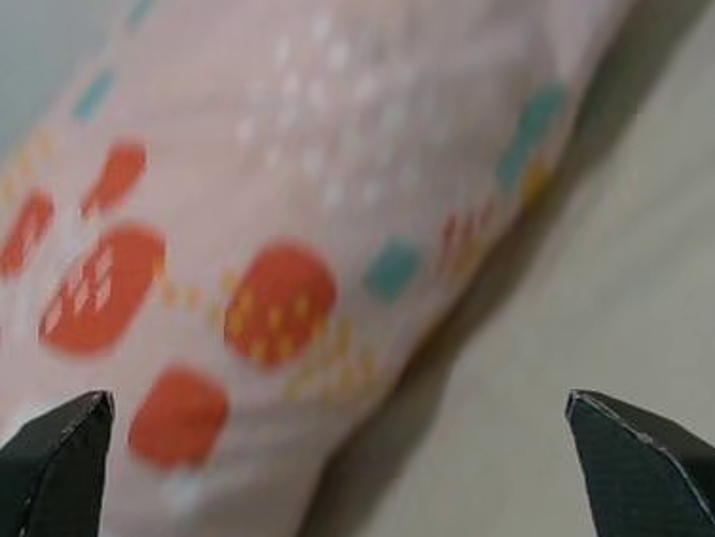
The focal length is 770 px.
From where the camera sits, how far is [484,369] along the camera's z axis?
0.244 metres

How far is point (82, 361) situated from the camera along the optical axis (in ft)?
0.741

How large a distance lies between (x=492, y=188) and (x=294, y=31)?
78mm

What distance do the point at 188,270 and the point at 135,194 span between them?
3.9 centimetres

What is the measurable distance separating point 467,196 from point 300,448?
93 millimetres

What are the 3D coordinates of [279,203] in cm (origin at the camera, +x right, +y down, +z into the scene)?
(-2.3, -1.8, 22.2)

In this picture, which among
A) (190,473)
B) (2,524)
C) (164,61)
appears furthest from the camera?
(164,61)

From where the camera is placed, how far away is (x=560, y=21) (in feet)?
0.845

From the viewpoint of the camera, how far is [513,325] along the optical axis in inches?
9.65

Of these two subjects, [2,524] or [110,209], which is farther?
[110,209]

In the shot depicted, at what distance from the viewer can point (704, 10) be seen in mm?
267

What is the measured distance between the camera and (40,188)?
0.957 ft

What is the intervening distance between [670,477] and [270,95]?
0.171 m

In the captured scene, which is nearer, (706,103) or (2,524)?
(2,524)

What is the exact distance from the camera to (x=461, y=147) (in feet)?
0.794

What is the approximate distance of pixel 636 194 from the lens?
0.241 m

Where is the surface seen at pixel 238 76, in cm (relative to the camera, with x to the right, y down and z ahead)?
(-3.7, -5.8, 23.7)

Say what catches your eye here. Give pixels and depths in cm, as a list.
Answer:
- spotted cloth (234,310): 22.0 cm
